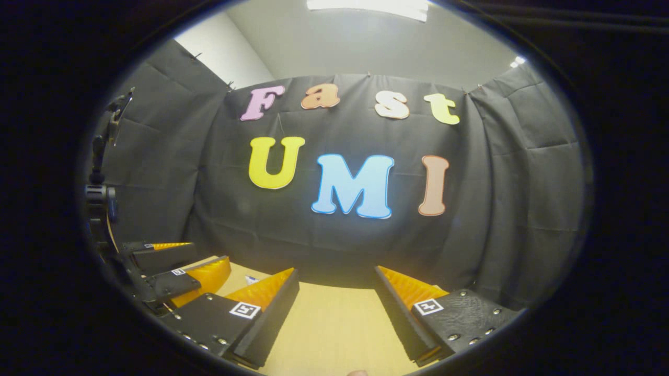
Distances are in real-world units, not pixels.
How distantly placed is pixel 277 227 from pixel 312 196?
0.868ft

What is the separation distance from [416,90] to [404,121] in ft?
1.254

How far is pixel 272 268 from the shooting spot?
0.774m

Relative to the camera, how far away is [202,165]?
90.6 cm

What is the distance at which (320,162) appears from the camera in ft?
2.783

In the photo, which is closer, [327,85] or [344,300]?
[344,300]

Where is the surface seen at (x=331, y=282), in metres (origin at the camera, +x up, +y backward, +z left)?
(-0.520, -0.740, 0.024)

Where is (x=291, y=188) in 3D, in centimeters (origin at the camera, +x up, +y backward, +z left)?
(2.5, -83.9, 22.8)

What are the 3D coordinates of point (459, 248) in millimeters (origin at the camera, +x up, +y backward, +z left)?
(-345, -677, -666)

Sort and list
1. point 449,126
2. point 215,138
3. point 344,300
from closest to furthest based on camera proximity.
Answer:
point 344,300
point 449,126
point 215,138

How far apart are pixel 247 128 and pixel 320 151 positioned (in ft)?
1.857

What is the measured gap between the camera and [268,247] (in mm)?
794

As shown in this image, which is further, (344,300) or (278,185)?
(278,185)

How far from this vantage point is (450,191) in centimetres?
73.5

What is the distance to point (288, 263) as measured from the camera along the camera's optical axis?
774mm

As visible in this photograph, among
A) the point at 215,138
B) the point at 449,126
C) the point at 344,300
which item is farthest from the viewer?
the point at 215,138

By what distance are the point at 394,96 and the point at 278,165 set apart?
884 mm

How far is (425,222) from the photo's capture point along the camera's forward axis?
0.731 m

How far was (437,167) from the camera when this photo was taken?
758mm

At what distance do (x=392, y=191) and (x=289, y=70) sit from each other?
2524 millimetres

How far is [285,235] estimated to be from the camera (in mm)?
799

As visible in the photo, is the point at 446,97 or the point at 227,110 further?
the point at 227,110

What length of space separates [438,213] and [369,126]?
2.120 feet
